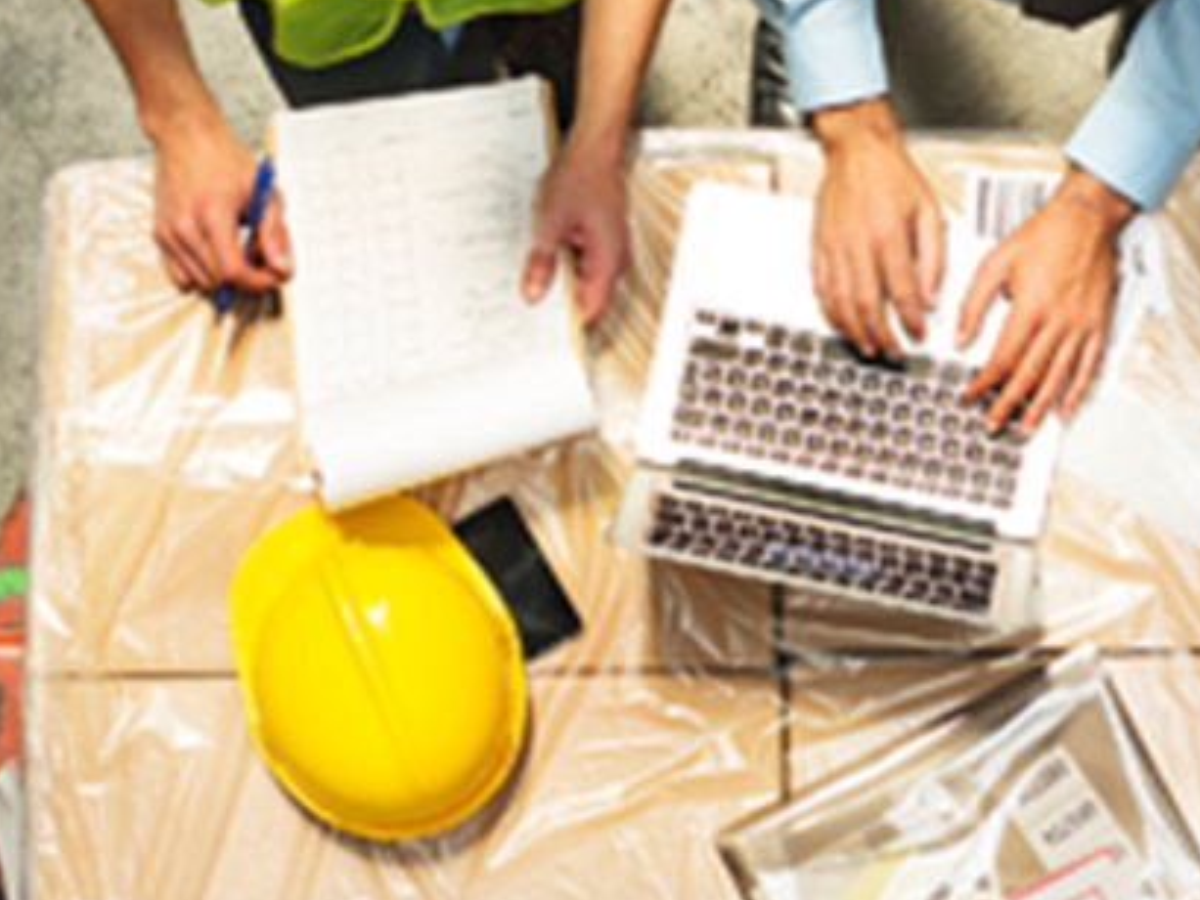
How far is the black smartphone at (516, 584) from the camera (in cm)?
226.2
